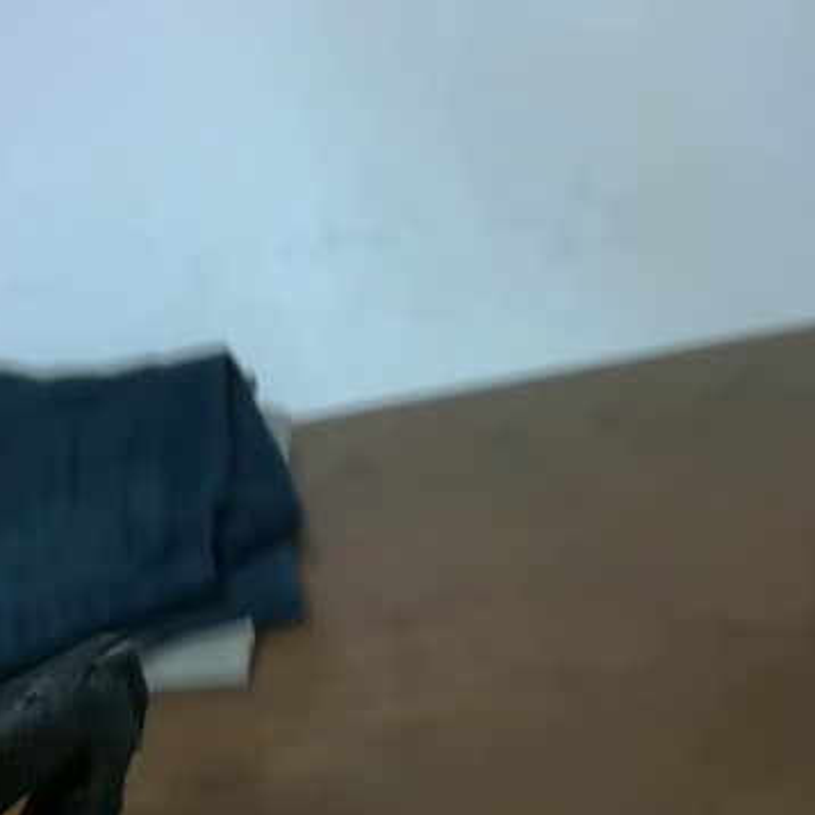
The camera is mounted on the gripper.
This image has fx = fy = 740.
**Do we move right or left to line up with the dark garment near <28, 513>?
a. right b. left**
b

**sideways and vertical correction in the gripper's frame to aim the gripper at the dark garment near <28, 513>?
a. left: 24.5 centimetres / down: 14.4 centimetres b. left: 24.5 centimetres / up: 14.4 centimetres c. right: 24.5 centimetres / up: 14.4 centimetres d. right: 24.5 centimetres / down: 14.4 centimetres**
a

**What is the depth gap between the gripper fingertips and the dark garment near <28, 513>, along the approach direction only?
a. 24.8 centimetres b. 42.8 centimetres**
a

